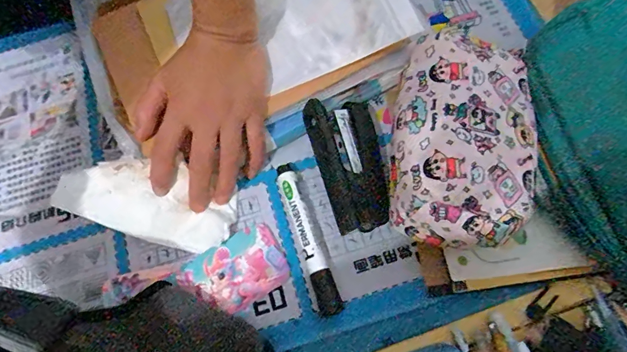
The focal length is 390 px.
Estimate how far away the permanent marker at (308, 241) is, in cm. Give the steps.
Edge pixels: (284, 164), (333, 315)
Real size across the view ≈ 13.1 cm
Size in pixels = √((333 - 284)² + (315 - 164)²) = 159 px
Depth = focal length × real size / size in pixels = 390 × 13.1 / 159 = 32.1 cm
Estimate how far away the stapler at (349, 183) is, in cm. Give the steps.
Edge pixels: (318, 99), (361, 232)
Real size across the view ≈ 12.0 cm
Size in pixels = √((361 - 318)² + (232 - 99)²) = 140 px
Depth = focal length × real size / size in pixels = 390 × 12.0 / 140 = 33.4 cm
